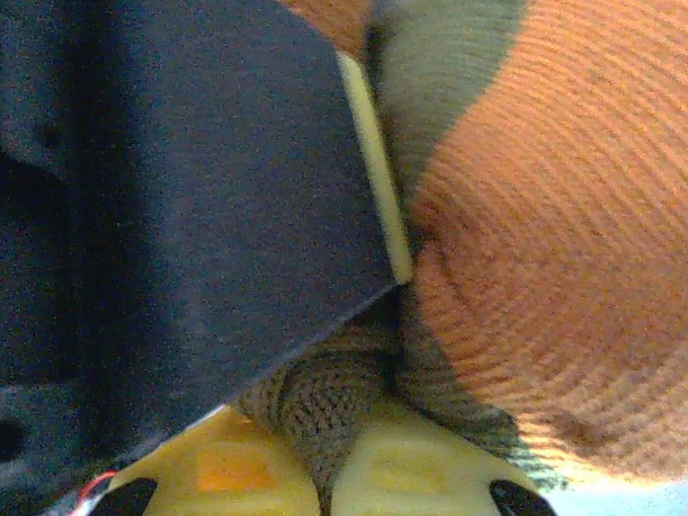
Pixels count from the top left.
The depth of pixel (x=282, y=453) is seven centimetres.
Pixel (x=527, y=422) sits seven centimetres from the camera.
The Euclidean distance from pixel (x=384, y=172) to pixel (x=421, y=110) measures one centimetre.
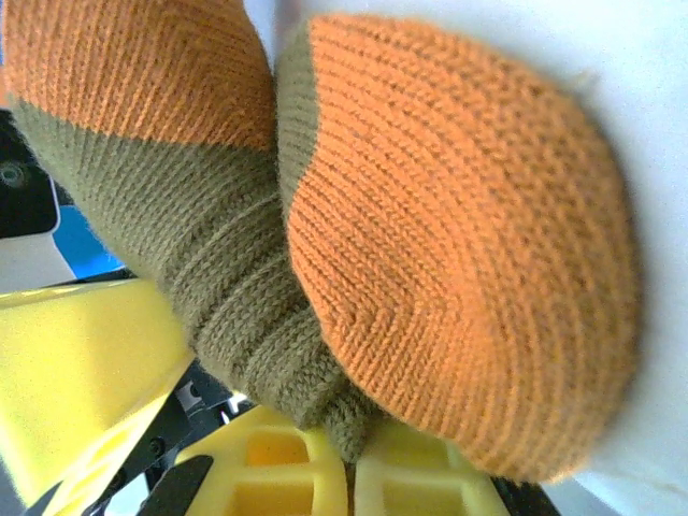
The depth of pixel (x=163, y=258) is seven centimetres.
Pixel (x=312, y=444) sits seven centimetres from the camera.
The Euclidean distance from pixel (x=163, y=258) to pixel (x=65, y=420) measures three centimetres.
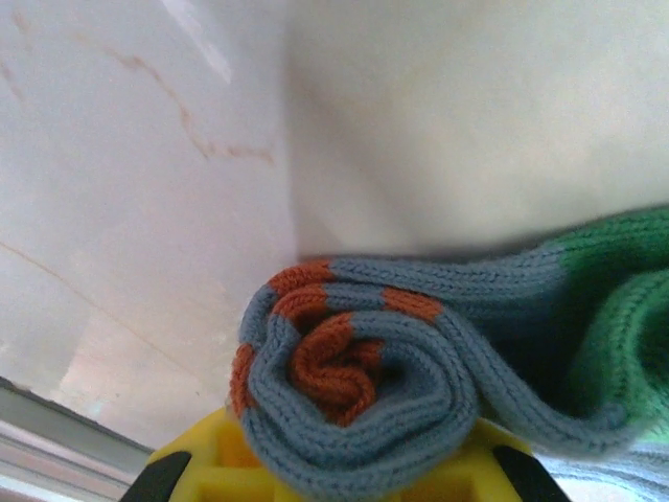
The depth of pixel (x=38, y=199) is six centimetres.
Pixel (x=155, y=463) sits six centimetres from the camera.
The Euclidean distance from pixel (x=155, y=463) to pixel (x=308, y=225) measures four centimetres.
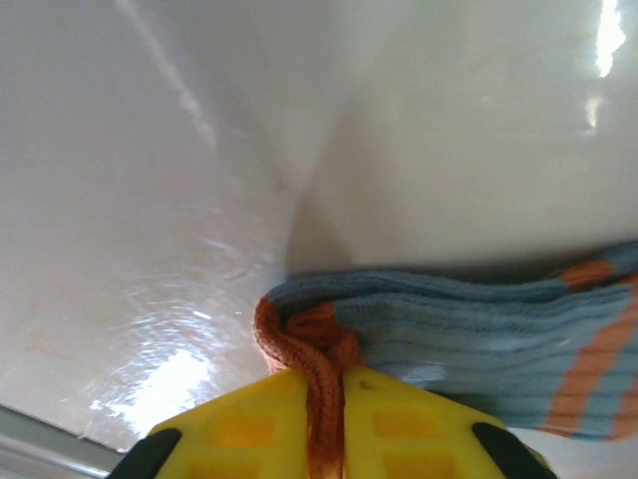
The depth of pixel (x=558, y=202) is seven centimetres.
Pixel (x=275, y=165) sits seven centimetres from the camera.
The Euclidean distance from pixel (x=275, y=165) to pixel (x=558, y=202) measures five centimetres.
